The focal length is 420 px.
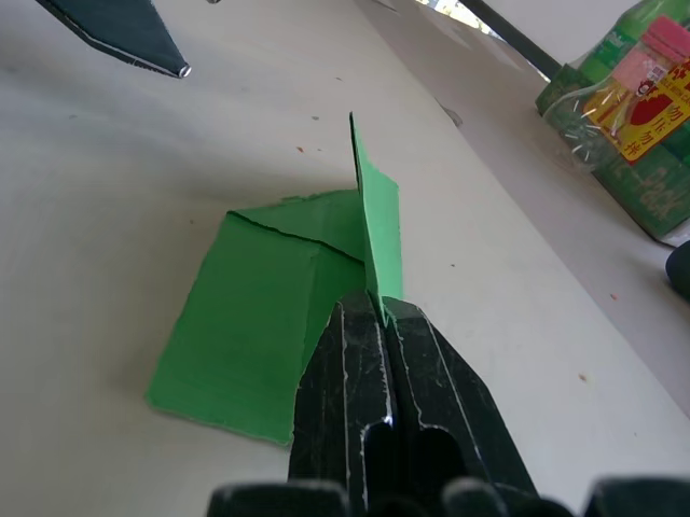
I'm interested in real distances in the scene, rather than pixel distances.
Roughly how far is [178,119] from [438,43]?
389 mm

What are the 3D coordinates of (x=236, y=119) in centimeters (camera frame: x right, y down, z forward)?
(-4.9, -6.3, 19.2)

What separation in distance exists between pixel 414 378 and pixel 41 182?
0.13 metres

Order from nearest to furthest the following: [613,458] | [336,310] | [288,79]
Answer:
[336,310], [613,458], [288,79]

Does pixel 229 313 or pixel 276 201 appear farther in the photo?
pixel 276 201

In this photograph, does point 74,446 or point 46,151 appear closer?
point 74,446

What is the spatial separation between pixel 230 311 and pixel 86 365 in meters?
0.04

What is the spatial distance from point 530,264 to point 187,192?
180 millimetres

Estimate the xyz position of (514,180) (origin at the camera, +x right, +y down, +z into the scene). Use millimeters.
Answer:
(123, -56, 304)

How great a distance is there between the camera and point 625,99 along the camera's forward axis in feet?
1.15

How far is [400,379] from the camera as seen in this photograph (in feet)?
0.22

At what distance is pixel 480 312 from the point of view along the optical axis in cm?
18.1

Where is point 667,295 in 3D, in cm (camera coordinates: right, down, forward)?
(23.1, 2.7, 29.7)

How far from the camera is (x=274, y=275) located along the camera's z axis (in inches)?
5.65

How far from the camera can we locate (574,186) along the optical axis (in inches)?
14.18

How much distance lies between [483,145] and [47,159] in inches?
11.02

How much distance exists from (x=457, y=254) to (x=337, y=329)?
0.14 m

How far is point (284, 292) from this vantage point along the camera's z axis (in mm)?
141

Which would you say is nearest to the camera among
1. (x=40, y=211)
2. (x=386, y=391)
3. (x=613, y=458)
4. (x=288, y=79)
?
(x=386, y=391)

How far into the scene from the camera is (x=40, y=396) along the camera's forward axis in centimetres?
9.6

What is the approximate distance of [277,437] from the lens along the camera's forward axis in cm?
11.2

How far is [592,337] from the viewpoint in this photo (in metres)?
0.21

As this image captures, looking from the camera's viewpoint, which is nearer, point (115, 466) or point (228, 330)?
point (115, 466)
